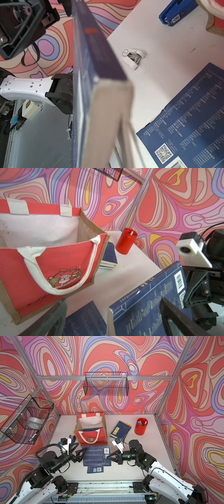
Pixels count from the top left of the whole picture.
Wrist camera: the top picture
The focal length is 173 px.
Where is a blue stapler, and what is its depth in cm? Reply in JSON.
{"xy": [178, 7], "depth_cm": 43.2}
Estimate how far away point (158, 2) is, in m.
0.548
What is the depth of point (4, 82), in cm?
52.1
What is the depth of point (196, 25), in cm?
39.9
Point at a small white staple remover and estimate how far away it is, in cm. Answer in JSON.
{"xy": [133, 57], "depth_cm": 48.0}
